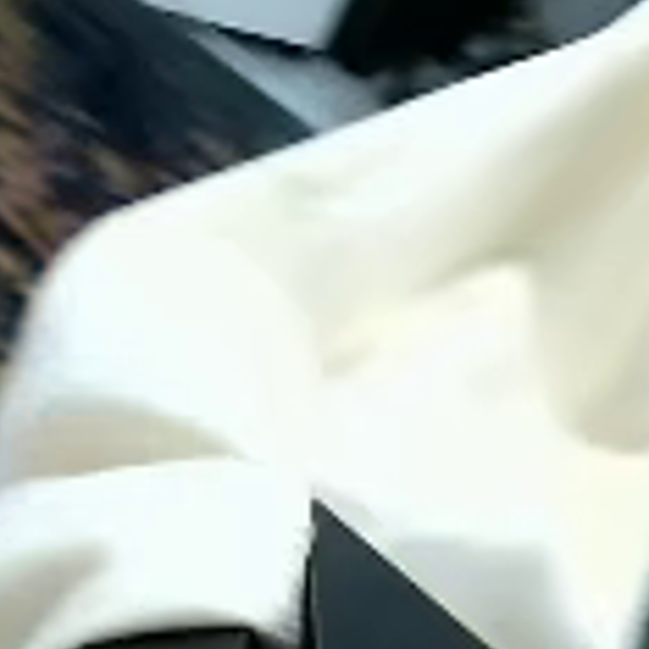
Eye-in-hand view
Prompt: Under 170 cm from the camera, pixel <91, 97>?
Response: Yes.

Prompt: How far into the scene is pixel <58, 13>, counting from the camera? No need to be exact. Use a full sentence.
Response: Looking through the camera, pixel <58, 13> is about 115 cm away.

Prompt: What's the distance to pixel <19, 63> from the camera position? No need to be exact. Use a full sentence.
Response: The camera sees pixel <19, 63> at a depth of 106 cm.

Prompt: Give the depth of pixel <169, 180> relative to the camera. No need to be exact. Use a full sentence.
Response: The range from the camera to pixel <169, 180> is 105 cm.

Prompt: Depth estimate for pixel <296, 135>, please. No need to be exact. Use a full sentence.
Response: From where the picture was taken, pixel <296, 135> is about 120 cm away.

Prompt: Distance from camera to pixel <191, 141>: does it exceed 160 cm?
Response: No.

